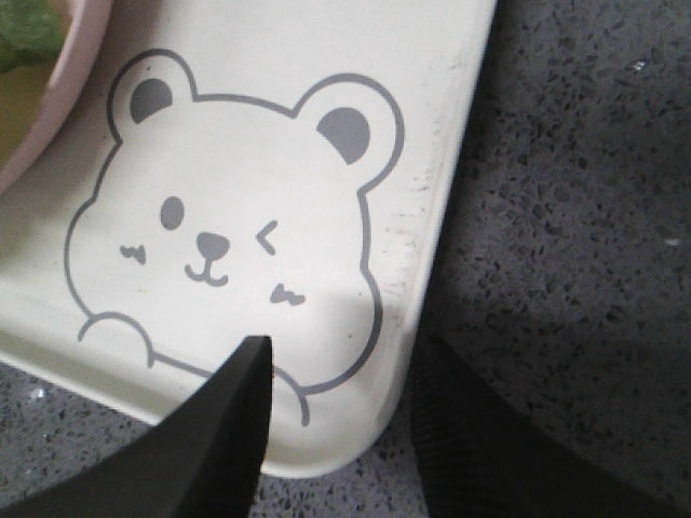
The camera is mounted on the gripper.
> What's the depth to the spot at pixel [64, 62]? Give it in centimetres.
Approximately 14.0 cm.
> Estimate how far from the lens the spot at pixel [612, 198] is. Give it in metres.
Roughly 0.124 m from the viewpoint.
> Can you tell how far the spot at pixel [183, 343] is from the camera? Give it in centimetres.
15.2 cm or so.
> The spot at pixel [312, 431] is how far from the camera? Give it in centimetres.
I'd say 13.8 cm.
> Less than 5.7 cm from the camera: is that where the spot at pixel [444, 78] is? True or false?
false
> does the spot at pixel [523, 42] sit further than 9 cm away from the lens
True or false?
true
